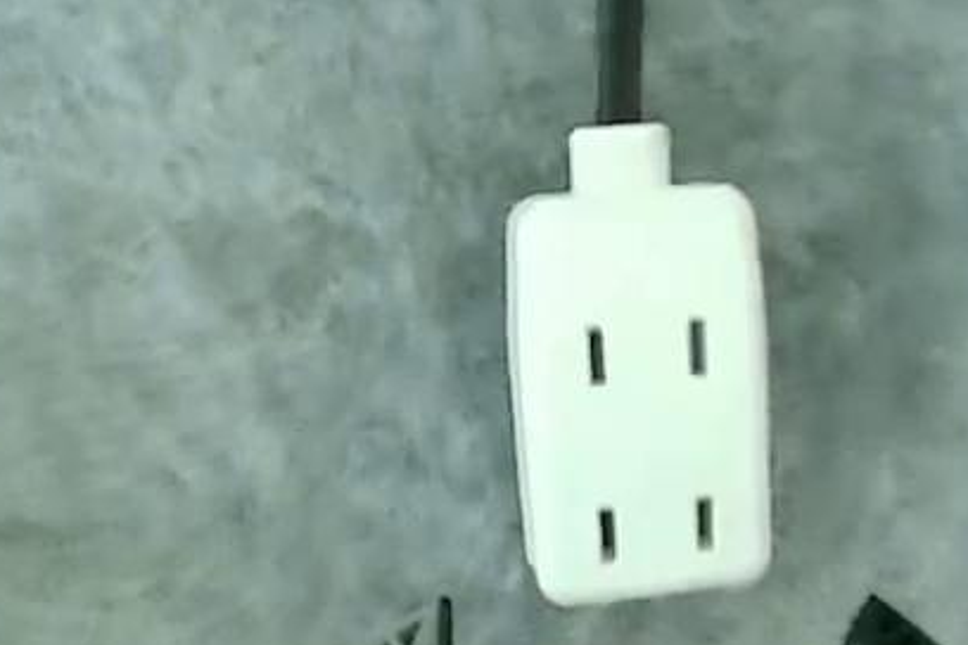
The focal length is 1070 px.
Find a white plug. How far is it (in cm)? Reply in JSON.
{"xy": [634, 283], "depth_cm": 12.8}
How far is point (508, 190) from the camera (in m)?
0.142
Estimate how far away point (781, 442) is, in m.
0.155
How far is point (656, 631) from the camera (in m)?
0.158
